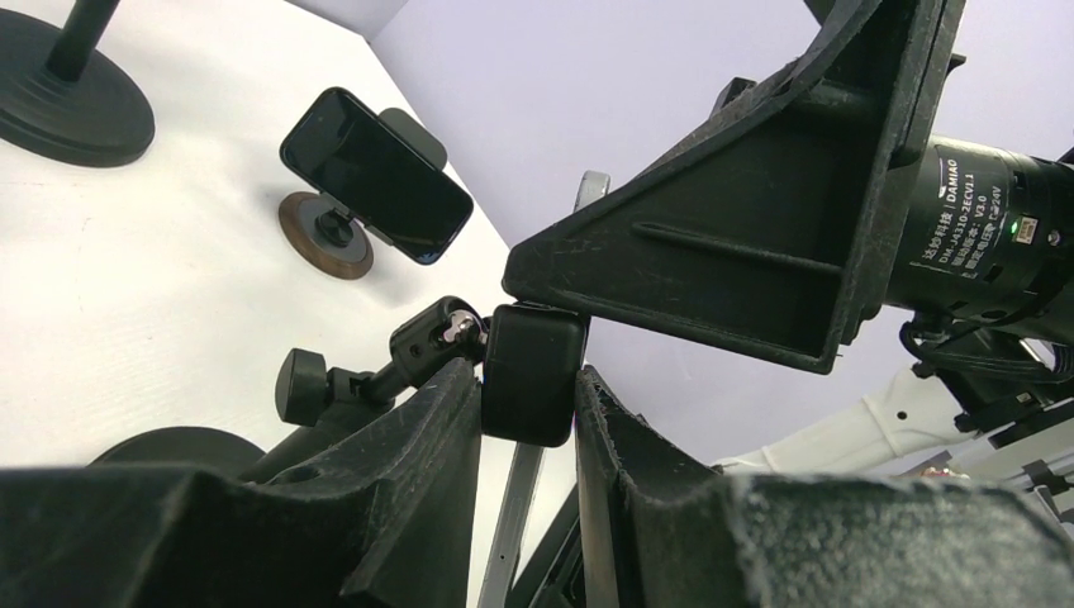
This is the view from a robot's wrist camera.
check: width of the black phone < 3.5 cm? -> No
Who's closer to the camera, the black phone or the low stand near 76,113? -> The low stand
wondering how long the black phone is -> About 14.8 cm
